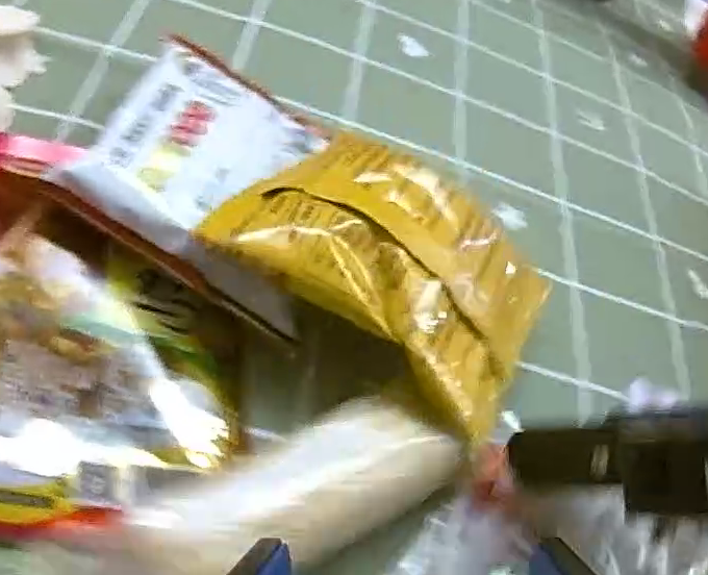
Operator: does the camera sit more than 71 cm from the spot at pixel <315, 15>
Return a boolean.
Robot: false
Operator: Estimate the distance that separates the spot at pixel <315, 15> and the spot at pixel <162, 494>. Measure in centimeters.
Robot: about 24.7 cm
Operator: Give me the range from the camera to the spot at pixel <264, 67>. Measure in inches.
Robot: about 12.5 in
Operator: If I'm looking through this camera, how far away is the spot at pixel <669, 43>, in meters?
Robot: about 0.503 m
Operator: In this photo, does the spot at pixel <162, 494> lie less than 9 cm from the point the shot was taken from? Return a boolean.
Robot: false
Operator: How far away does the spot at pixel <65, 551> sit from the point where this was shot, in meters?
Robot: about 0.172 m
